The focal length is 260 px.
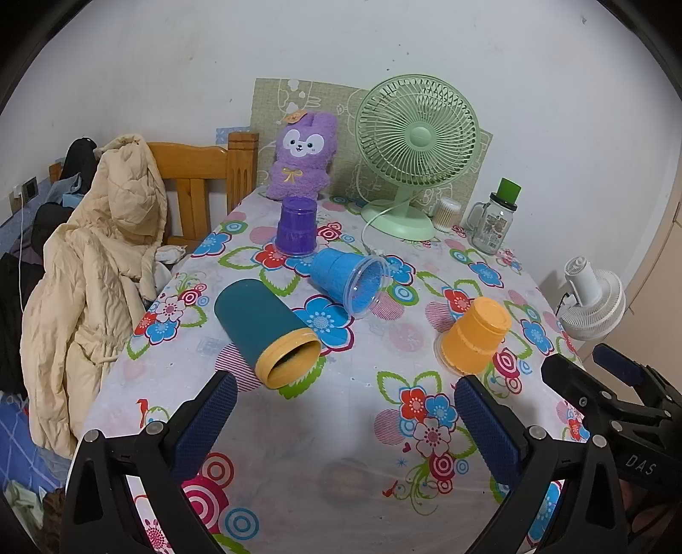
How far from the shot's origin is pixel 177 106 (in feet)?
1.456

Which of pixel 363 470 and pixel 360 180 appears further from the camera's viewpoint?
pixel 360 180

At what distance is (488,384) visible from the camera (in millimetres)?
278

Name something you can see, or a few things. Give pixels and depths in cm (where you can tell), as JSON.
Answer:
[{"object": "purple plush", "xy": [302, 157], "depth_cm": 48.8}, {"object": "green cap", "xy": [508, 191], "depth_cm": 47.4}, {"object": "green desk fan", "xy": [415, 147], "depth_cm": 36.5}, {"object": "orange cup", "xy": [475, 336], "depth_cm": 25.3}, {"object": "beige jacket", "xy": [98, 272]}, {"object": "blue cup", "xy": [347, 279], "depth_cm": 28.8}]

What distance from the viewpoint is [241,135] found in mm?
485

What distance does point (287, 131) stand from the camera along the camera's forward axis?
48.4 cm

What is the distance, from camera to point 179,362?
22.5 centimetres

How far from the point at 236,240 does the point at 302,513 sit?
39.7cm

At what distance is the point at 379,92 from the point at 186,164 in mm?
507

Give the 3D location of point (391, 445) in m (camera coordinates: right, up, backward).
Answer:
(0.043, -0.134, -0.208)

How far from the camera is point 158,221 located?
23.12 inches

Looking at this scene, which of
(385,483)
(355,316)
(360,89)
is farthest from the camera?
(360,89)

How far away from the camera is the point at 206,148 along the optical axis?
506 mm

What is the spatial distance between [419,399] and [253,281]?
21.4cm

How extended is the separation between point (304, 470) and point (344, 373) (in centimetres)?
10.8

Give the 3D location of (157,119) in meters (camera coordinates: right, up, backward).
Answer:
(-0.512, 0.488, -0.454)

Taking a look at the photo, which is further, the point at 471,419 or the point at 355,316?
the point at 355,316

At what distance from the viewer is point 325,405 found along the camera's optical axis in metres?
0.229
